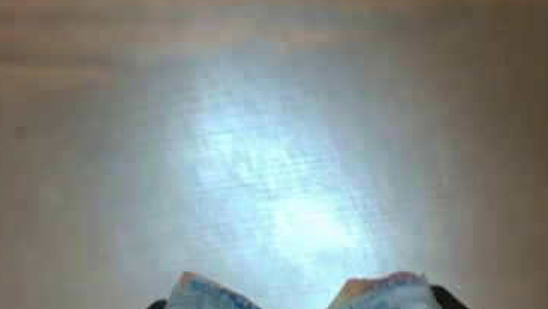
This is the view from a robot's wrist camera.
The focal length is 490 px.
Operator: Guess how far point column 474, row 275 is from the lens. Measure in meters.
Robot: Looks like 0.255m.
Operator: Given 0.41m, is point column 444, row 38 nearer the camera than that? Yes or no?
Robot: Yes
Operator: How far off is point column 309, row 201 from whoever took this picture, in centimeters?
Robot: About 23.8cm from the camera.
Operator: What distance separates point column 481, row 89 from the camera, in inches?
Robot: 8.2in, roughly.
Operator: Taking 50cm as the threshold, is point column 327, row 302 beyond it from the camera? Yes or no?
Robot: No
